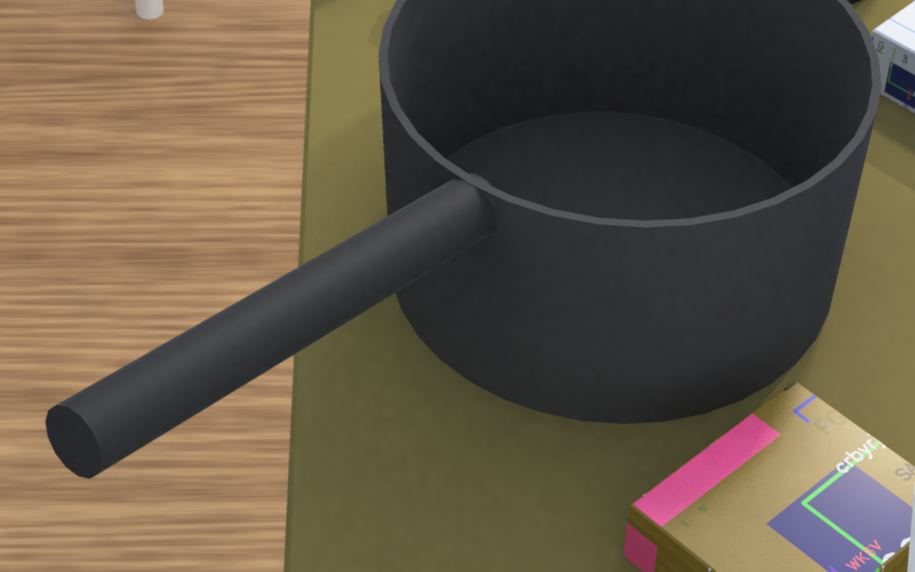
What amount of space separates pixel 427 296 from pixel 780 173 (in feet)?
0.536

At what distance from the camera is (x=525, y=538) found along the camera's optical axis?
2.205ft

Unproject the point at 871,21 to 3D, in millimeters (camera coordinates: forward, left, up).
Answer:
(870, -175, 112)

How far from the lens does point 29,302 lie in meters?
1.854

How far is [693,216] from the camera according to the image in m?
0.777

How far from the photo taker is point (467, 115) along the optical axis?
0.795 m

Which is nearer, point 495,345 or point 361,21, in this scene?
point 495,345

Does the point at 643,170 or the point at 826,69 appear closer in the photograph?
the point at 826,69

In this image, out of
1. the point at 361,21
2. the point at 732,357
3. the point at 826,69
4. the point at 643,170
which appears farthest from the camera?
the point at 361,21

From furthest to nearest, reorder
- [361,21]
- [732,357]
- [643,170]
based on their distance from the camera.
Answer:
[361,21]
[643,170]
[732,357]

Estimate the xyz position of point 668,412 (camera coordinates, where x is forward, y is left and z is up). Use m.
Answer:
(0.706, -0.072, -0.043)

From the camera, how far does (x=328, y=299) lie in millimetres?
601

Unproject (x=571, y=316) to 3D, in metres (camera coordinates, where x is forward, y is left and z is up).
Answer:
(0.673, -0.037, -0.010)

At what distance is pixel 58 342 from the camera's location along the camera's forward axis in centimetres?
182.0

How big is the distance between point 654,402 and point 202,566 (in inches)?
39.41

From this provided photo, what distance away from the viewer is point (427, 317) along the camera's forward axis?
72.1 centimetres

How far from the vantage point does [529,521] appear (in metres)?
0.677

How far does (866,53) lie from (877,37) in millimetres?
121

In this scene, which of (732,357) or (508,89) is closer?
(732,357)

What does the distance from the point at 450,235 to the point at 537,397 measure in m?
0.091

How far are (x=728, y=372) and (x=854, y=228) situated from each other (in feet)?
0.362

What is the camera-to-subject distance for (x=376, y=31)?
0.861 m

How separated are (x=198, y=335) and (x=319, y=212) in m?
0.213
